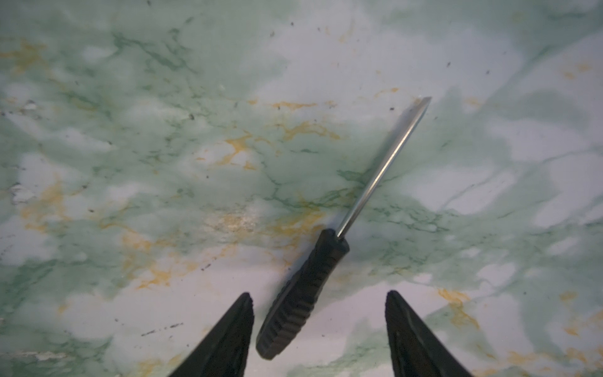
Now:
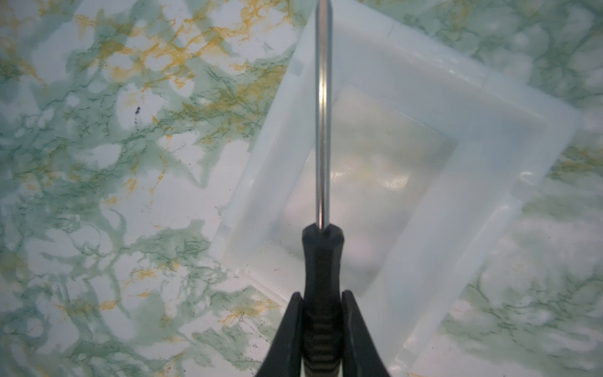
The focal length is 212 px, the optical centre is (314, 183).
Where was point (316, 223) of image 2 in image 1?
moved
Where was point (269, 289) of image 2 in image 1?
out of view
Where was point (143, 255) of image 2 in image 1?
out of view
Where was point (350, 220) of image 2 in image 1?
out of view
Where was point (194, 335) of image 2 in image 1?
out of view
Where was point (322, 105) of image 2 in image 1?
moved
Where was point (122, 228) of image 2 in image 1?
out of view
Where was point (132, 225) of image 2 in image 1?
out of view
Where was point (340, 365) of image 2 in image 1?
on the gripper
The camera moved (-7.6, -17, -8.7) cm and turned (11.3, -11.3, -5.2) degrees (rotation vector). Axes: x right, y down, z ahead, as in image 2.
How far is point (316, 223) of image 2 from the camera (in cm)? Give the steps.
Same point in image 1: it moved, so can't triangulate
Depth ~ 7.7 cm
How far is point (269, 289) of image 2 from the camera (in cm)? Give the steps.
Same point in image 1: out of view, so can't triangulate
Depth ~ 15.2 cm
